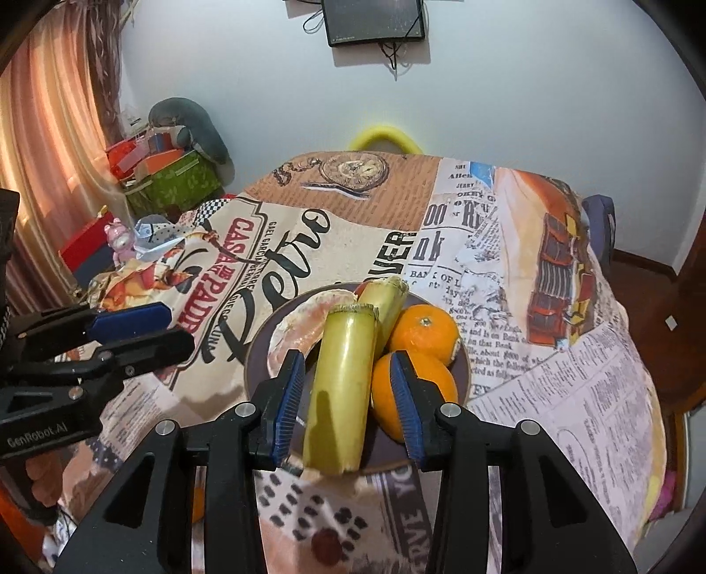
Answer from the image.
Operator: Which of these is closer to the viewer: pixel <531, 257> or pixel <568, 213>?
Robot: pixel <531, 257>
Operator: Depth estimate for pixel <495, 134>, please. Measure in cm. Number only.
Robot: 90.2
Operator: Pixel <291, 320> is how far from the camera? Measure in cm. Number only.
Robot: 24.6
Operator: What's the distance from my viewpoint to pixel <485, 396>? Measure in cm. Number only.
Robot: 19.8
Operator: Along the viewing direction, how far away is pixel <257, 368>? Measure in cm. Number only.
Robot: 22.1
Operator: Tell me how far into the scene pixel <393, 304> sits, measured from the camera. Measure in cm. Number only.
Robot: 20.6
